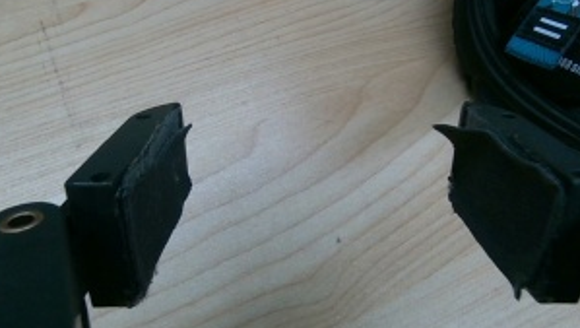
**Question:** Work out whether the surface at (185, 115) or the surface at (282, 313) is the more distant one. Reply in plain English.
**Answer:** Measured from the camera, the farther of the surface at (185, 115) and the surface at (282, 313) is the surface at (185, 115).

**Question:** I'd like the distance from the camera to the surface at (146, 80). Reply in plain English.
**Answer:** The z-distance from the camera to the surface at (146, 80) is 18.4 cm.

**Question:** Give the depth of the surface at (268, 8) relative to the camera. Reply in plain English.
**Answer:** The z-distance from the camera to the surface at (268, 8) is 21.0 cm.

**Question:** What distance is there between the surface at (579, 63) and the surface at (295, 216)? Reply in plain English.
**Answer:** Between the surface at (579, 63) and the surface at (295, 216), the distance is 12.0 cm.

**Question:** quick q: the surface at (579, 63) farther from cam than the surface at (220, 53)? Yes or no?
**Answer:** no

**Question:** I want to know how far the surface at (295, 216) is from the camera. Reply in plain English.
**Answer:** From the lens, the surface at (295, 216) is about 16.2 cm away.

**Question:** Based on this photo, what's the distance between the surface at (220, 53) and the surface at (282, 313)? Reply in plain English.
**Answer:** Straight-line distance, the surface at (220, 53) to the surface at (282, 313): 11.7 cm.

